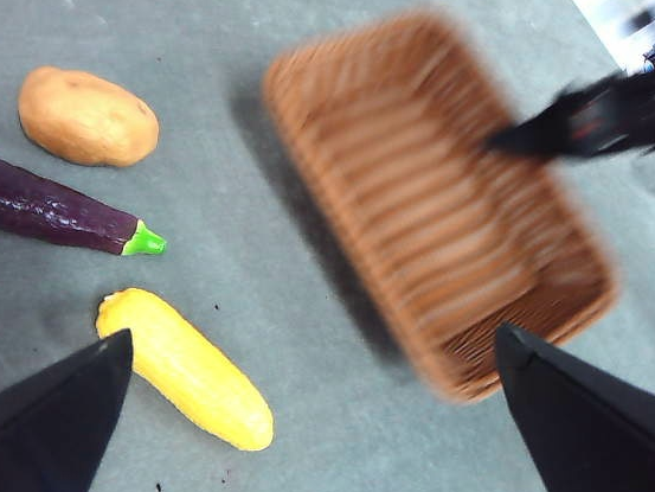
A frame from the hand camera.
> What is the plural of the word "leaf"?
Leaves
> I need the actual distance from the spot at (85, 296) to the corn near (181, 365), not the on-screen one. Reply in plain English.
The 3D distance between the spot at (85, 296) and the corn near (181, 365) comes to 8.7 centimetres.
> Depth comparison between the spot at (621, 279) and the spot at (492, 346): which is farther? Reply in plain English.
As for the spot at (621, 279) and the spot at (492, 346), the farther away is the spot at (621, 279).
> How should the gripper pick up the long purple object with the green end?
Gently, around its middle
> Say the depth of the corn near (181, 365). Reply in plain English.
In this image, the depth of the corn near (181, 365) is roughly 32.1 centimetres.
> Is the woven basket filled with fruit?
No, the basket looks empty.
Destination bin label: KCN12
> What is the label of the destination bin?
KCN12
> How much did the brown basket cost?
Can't tell from the photo
